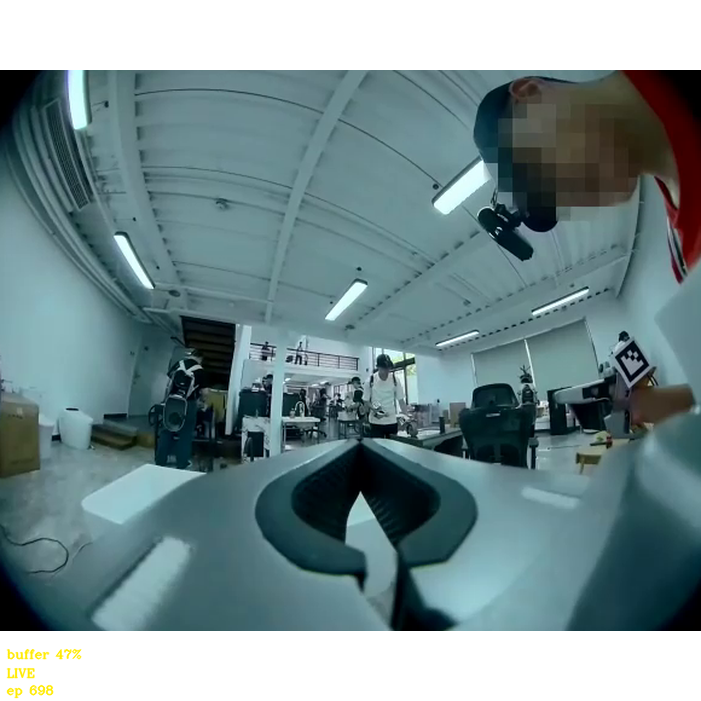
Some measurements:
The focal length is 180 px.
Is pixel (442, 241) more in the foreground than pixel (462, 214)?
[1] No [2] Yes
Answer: 1
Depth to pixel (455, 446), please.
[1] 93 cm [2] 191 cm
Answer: 2
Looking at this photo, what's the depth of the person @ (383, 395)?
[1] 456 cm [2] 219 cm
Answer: 2
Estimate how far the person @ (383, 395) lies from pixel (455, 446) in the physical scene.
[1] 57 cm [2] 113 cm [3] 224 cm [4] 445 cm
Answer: 2
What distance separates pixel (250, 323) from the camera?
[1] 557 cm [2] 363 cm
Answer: 2
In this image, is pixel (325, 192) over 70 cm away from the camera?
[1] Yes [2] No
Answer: 1
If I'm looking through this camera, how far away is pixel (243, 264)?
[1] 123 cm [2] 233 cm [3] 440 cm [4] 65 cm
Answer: 2
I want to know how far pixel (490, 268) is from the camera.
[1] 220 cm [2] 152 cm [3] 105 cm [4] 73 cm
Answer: 1
